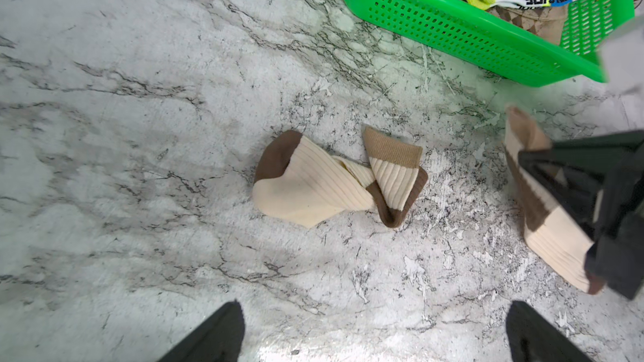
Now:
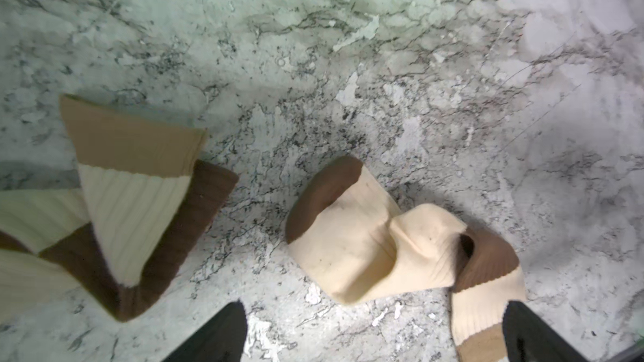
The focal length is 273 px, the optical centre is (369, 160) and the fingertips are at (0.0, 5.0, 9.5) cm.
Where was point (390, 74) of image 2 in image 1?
[503, 147]
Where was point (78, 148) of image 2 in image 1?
[368, 150]
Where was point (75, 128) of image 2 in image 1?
[371, 141]
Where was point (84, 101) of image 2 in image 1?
[375, 130]
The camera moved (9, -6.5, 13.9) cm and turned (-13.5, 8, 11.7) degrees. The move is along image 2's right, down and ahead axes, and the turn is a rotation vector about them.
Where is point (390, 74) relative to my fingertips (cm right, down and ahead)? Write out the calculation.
In image 1: (503, 147)
Lens distortion: small
With the camera's turn undone = (503, 147) rotated by (13.5, -8, -11.7) degrees = (452, 60)
Shift in x = 452 - 390 = 62 px
Pixels from centre = 452 - 369 = 83 px
Depth = (focal length · move right - pixels from centre · move ahead) / shift = (273 · 9 - 83 · 13.9) / 62 = (2457 - 1153.7) / 62 = 1303.3 / 62 = 21.0 cm
Right of the camera ≈ 1.7 cm
Down from the camera ≈ -6.3 cm
From the fingertips = (right, down, depth) - fingertips = (1.7, -6.3, 21.0) - (0.0, 5.0, 9.5) = (1.7, -11.3, 11.5) cm
Would closing now pinch that exact spot? no
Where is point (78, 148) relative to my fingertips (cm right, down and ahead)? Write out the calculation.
In image 1: (368, 150)
Lens distortion: small
With the camera's turn undone = (368, 150) rotated by (13.5, -8, -11.7) degrees = (320, 88)
Shift in x = 320 - 78 = 242 px
Pixels from centre = 320 - 369 = -49 px
Depth = (focal length · move right - pixels from centre · move ahead) / shift = (273 · 9 - (-49) · 13.9) / 242 = (2457 - (-681.1)) / 242 = 3138.1 / 242 = 13.0 cm
Right of the camera = (x - centre x) · depth / focal length = (78 - 369) · 13.0 / 273 = -13.9 cm
Down from the camera = (y - centre y) · depth / focal length = (148 - 160) · 13.0 / 273 = -0.6 cm
From the fingertips = (right, down, depth) - fingertips = (-13.9, -0.6, 13.0) - (0.0, 5.0, 9.5) = (-13.9, -5.6, 3.5) cm
Would closing now pinch that exact spot? no
